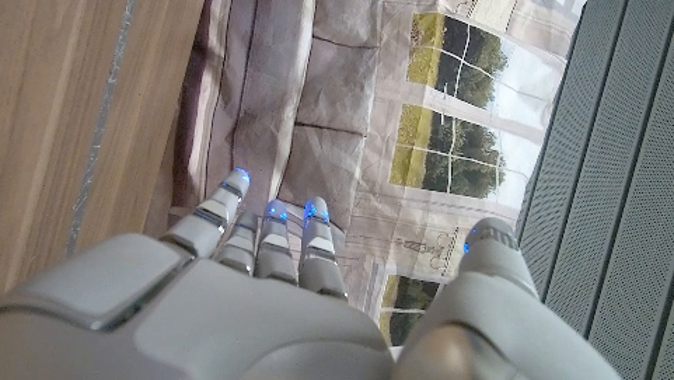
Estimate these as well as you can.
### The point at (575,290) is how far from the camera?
1330 millimetres

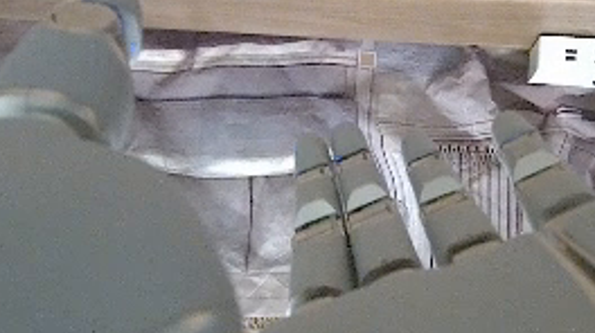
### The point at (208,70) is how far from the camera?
845 millimetres

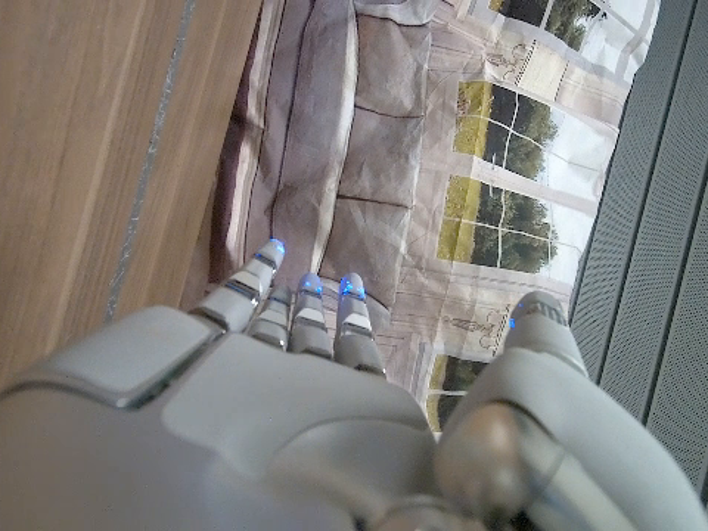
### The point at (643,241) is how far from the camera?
1353 millimetres

